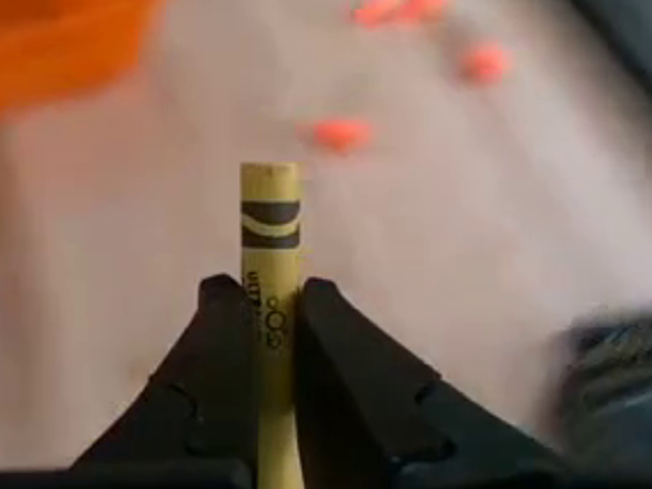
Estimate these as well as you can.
<question>Please identify which of the spot at column 100, row 453 and the spot at column 413, row 35 is nearest the camera.</question>
<answer>the spot at column 100, row 453</answer>
<question>Please identify which of the yellow crayon @ column 268, row 294 and the spot at column 26, row 220 is nearest the camera.</question>
<answer>the yellow crayon @ column 268, row 294</answer>
<question>Please identify which of the spot at column 88, row 367 and the spot at column 443, row 291 is nearest the camera.</question>
<answer>the spot at column 88, row 367</answer>
<question>Depth to the spot at column 480, row 427, please. (Unit: m) A rough figure will do.</question>
<answer>0.07 metres</answer>
<question>Find the distance between the spot at column 503, row 444 and the camera. (Unit: m) A rough figure will do.</question>
<answer>0.07 metres</answer>
<question>what is distance between the yellow crayon @ column 268, row 294 and the spot at column 26, row 220
(Unit: m) A rough figure will do.</question>
<answer>0.23 metres</answer>
